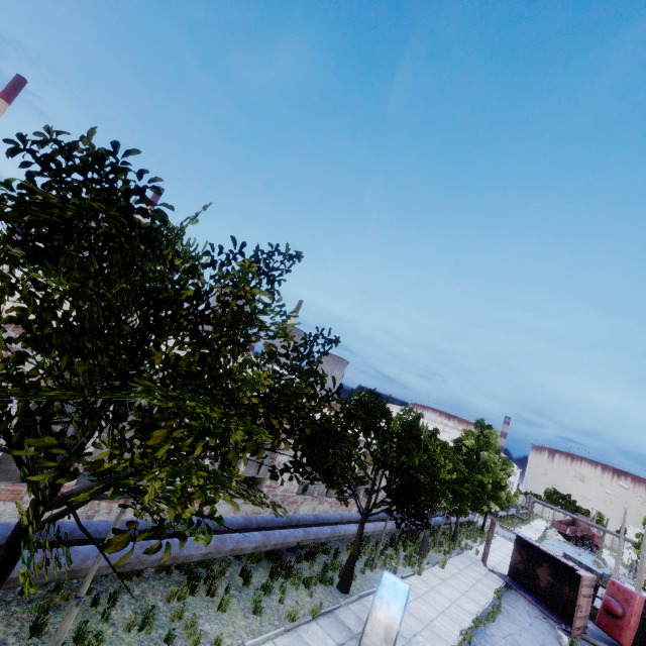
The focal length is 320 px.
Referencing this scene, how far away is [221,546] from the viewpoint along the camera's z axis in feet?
31.3

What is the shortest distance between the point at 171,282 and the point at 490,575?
28.1 m

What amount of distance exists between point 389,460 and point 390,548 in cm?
1146

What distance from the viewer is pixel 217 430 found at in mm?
2645

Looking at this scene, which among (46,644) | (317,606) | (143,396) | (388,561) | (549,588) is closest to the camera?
(143,396)

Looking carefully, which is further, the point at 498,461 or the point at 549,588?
the point at 498,461

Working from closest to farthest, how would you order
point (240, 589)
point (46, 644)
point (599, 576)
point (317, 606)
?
point (46, 644), point (240, 589), point (317, 606), point (599, 576)

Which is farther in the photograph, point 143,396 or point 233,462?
point 233,462

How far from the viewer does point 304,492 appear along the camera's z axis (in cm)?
1891

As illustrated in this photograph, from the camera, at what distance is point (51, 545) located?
3451 mm

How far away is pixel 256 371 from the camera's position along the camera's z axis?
13.7ft

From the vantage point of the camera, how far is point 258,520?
12.1 metres

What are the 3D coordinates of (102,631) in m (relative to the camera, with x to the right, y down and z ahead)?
(-4.26, 5.95, 6.23)

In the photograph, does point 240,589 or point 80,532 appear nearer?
point 80,532

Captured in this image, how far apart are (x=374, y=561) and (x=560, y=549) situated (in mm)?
53474

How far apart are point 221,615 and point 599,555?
78499 mm

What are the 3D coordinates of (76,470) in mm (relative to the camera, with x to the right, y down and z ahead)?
(-2421, 1450, 3168)

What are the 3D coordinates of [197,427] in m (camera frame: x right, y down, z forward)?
(-1.36, 1.13, 3.49)

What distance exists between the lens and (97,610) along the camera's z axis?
7230mm

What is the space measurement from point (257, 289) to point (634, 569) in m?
85.8

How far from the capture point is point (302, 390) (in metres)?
4.91

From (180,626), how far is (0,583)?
5021 millimetres

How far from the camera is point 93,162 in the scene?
4.82 metres
